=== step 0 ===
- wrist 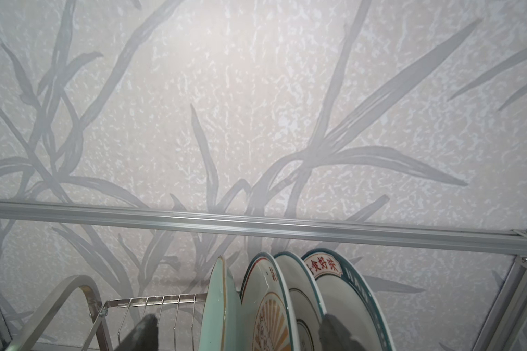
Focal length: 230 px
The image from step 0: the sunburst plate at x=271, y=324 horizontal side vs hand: right
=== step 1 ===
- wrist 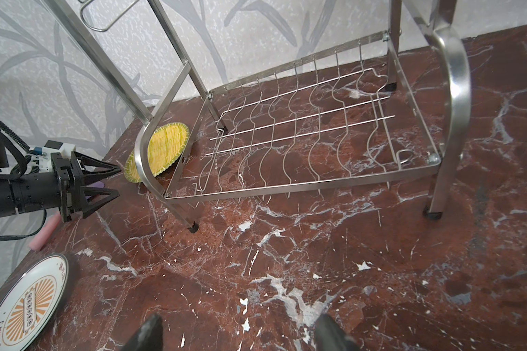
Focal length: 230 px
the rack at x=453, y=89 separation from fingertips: 21.0 cm
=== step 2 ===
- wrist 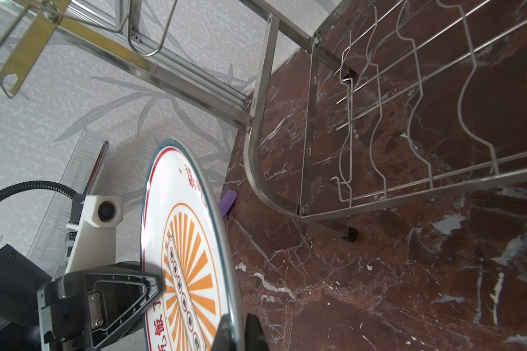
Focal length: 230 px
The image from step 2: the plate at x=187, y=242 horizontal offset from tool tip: 3.0 cm to the left
